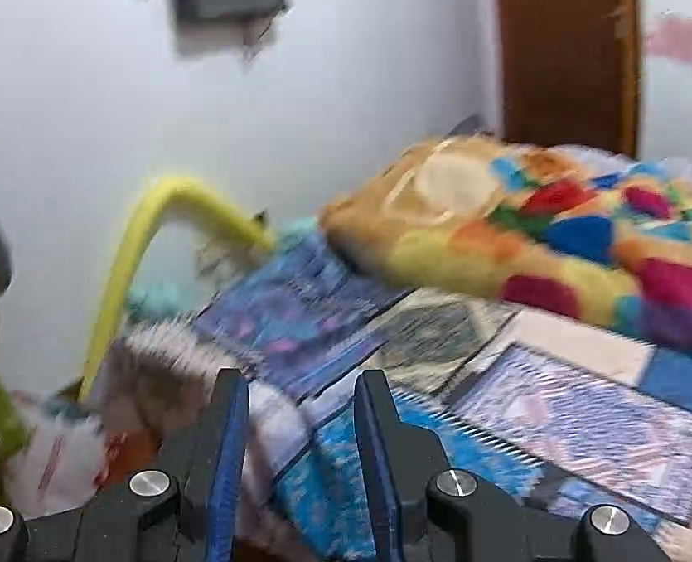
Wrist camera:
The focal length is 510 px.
<question>Determine whether the point at (89, 328) is positioned at a distance of less than 63 centimetres from the camera.
A) No B) Yes</question>
<answer>A</answer>
<question>Find the depth of the point at (473, 236).
A) 92.3 centimetres B) 148.1 centimetres</question>
<answer>A</answer>
<question>Which of the point at (195, 62) or the point at (279, 345) is the shorter distance from the camera?
A) the point at (195, 62) B) the point at (279, 345)</question>
<answer>B</answer>
<question>How far away does the point at (149, 530) sit from the point where this was shot?
A) 4.4 centimetres B) 1.6 centimetres C) 7.2 centimetres D) 2.7 centimetres</question>
<answer>C</answer>
<question>Depth to the point at (61, 166), please.
A) 418.5 centimetres B) 218.5 centimetres C) 114.0 centimetres D) 59.5 centimetres</question>
<answer>C</answer>
<question>Along the viewing direction, how far away is the point at (0, 58)?
A) 27.2 centimetres B) 40.8 centimetres C) 61.4 centimetres D) 92.3 centimetres</question>
<answer>D</answer>
<question>Tell me the distance between the point at (0, 58) and the point at (279, 345).
A) 60.9 centimetres B) 97.1 centimetres C) 246.5 centimetres D) 154.7 centimetres</question>
<answer>B</answer>
<question>Can you estimate how far the point at (149, 530) is from the point at (89, 328)?
A) 143.1 centimetres B) 33.9 centimetres C) 69.7 centimetres</question>
<answer>A</answer>
